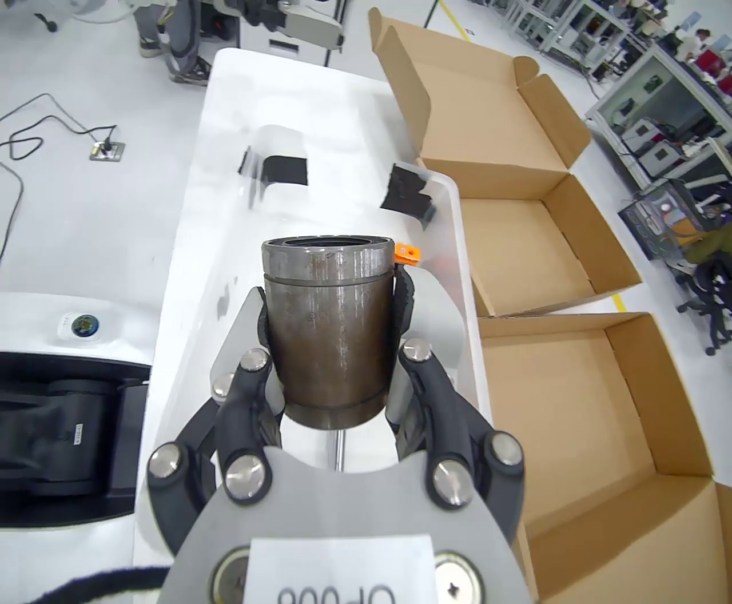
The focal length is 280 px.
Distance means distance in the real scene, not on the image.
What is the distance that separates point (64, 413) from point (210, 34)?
211.5 centimetres

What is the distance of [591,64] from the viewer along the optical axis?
3.533 m

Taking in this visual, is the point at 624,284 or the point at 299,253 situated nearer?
the point at 299,253

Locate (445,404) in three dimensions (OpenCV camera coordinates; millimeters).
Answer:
(24, 31, 74)

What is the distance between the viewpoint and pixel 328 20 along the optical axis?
0.212 metres

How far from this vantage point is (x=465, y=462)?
0.062 metres

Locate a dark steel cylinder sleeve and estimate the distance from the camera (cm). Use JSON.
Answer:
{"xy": [327, 342], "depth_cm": 9.7}

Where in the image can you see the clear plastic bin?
(458,229)

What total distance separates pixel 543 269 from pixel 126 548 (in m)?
1.008

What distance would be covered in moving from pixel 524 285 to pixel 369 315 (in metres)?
0.374

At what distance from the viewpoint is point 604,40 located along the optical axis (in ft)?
11.462

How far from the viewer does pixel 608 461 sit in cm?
30.4

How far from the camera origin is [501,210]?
0.444m

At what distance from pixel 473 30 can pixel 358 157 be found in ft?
12.828

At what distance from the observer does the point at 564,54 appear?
3575 millimetres

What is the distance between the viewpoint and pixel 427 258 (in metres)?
0.299

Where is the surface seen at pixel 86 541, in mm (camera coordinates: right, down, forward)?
(-580, 544, 525)

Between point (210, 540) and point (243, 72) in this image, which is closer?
point (210, 540)
